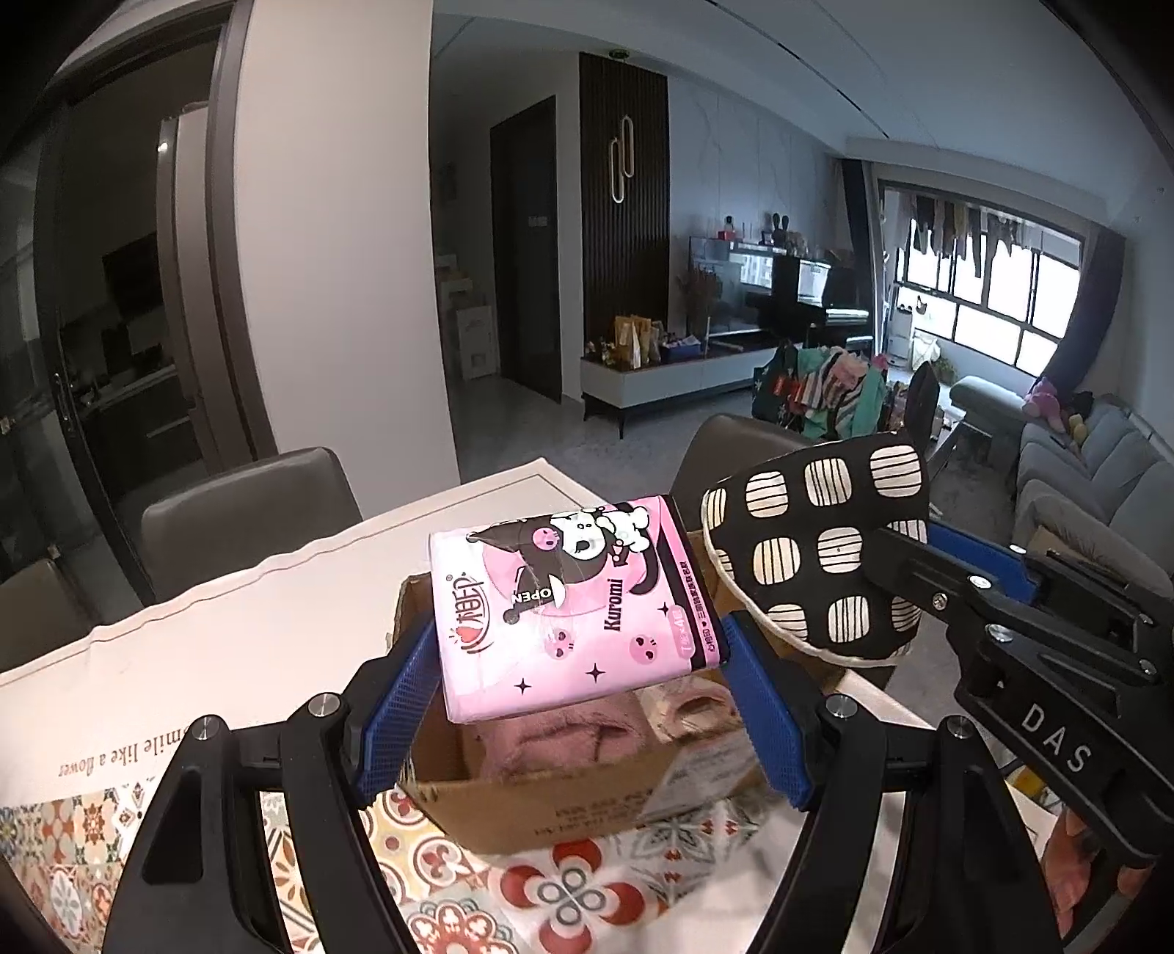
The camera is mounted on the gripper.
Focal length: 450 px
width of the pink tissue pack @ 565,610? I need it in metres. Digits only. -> 0.068
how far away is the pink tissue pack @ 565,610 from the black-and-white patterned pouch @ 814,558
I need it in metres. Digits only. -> 0.087
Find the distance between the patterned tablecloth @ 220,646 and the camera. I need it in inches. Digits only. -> 14.8
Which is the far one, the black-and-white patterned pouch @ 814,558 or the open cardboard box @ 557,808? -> open cardboard box
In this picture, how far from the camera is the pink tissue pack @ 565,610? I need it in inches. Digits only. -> 4.2
